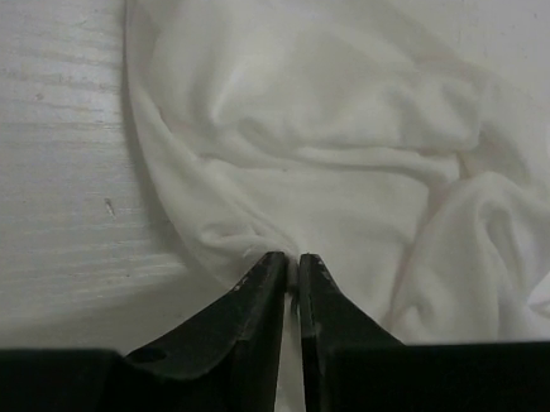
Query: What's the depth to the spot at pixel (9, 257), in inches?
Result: About 5.2 inches from the camera.
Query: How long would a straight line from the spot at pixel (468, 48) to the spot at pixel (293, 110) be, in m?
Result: They're about 0.104 metres apart.
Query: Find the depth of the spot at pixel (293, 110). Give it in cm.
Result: About 16.6 centimetres from the camera.
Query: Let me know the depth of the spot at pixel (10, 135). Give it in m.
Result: Estimated at 0.131 metres.
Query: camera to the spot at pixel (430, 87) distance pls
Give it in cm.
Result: Maybe 19.2 centimetres.
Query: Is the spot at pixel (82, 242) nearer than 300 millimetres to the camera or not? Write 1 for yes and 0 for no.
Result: 1
